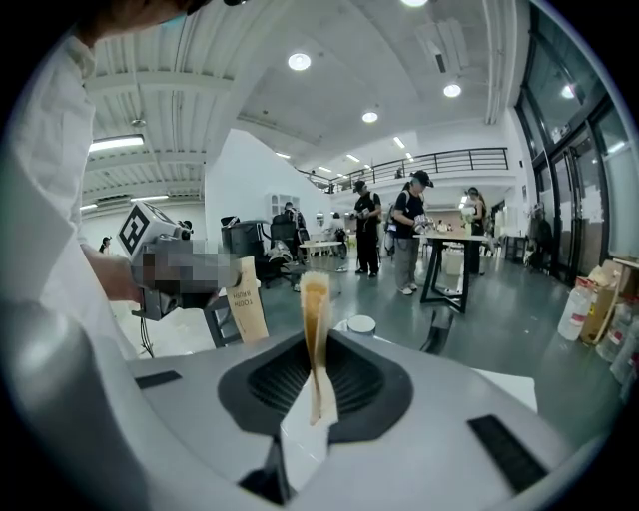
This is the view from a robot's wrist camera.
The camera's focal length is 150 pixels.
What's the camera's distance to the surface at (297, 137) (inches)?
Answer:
248.0 inches
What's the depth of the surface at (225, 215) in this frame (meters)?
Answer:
2.773 meters
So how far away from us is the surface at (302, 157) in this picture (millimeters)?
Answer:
8007 millimeters
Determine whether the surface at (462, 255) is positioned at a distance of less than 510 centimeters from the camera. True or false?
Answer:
true
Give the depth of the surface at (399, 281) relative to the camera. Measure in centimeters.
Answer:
184.4 centimeters
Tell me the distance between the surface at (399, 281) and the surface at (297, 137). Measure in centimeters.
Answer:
811.0 centimeters
